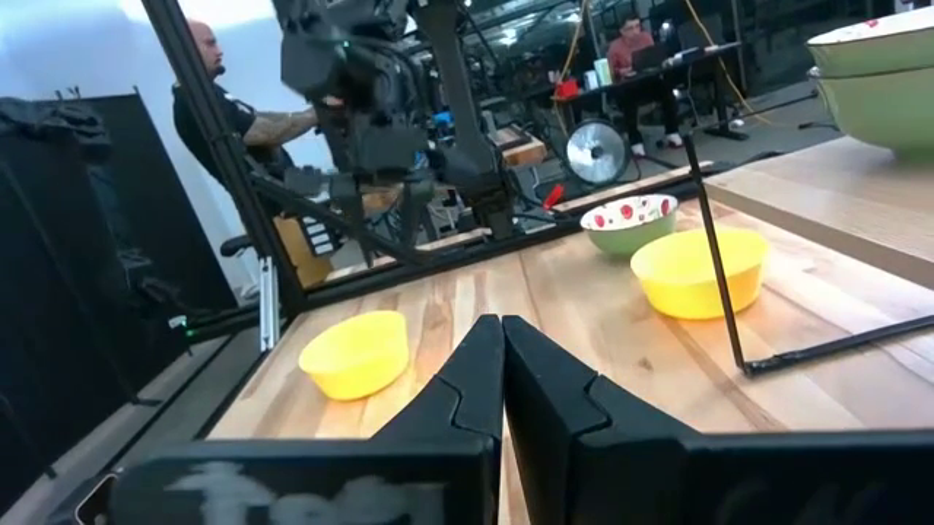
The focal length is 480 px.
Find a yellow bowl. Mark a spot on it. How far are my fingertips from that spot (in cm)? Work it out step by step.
Where the fingertips would meet: at (510, 343), depth ≈ 10.9 cm
Yellow bowl: at (365, 359), depth ≈ 47.0 cm
Ahead = object depth - fingertip depth = 47.0 - 10.9 = 36.1 cm
Right of the fingertips ≈ -10.8 cm
Down from the fingertips ≈ 7.7 cm
Total distance = √(ahead² + right² + down²) = √(36.1² + (-10.8)² + 7.7²) = 38.5 cm
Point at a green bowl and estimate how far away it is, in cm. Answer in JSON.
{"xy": [886, 44], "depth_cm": 20.3}
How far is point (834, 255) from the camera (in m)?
0.453
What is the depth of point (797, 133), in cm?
340.9
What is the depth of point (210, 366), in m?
2.956
